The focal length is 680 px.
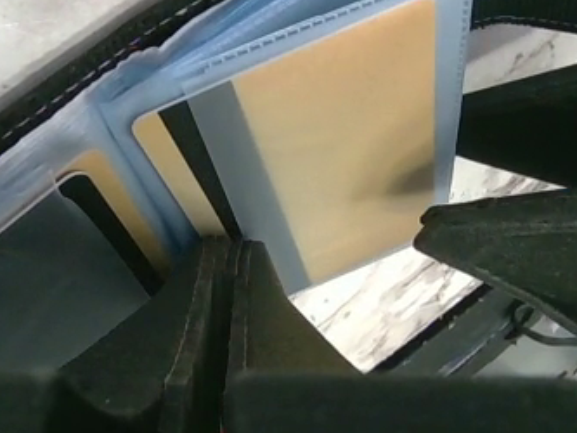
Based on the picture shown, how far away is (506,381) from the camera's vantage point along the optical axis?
1.37 inches

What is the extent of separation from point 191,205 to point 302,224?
0.03 m

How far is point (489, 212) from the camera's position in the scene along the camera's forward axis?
0.458 ft

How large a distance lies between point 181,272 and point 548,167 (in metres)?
0.10

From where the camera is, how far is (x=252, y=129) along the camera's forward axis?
0.12 metres

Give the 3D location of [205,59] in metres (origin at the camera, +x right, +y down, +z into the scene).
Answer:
(-0.013, -0.024, 0.104)

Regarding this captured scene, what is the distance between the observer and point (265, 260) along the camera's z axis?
12.8cm

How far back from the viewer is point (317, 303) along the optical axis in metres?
0.23

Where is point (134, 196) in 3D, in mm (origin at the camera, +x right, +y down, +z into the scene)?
(-27, -4, 117)

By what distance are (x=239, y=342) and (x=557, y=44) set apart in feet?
0.60

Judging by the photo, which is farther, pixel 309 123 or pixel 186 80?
pixel 309 123

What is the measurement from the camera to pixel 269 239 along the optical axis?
0.15 metres

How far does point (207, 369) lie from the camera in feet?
0.27

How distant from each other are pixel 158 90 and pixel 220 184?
2.8cm

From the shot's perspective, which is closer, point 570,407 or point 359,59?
point 570,407

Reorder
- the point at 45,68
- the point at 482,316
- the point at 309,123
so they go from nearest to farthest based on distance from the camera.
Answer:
the point at 45,68, the point at 309,123, the point at 482,316

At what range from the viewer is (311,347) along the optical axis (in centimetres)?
8.8

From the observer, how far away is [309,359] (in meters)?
0.08

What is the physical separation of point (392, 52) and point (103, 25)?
0.05m

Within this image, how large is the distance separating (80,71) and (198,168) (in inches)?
1.16

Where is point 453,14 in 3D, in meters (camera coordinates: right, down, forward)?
(0.028, -0.035, 0.116)

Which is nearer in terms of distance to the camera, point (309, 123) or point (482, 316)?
point (309, 123)

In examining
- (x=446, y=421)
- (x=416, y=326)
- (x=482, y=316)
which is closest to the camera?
(x=446, y=421)
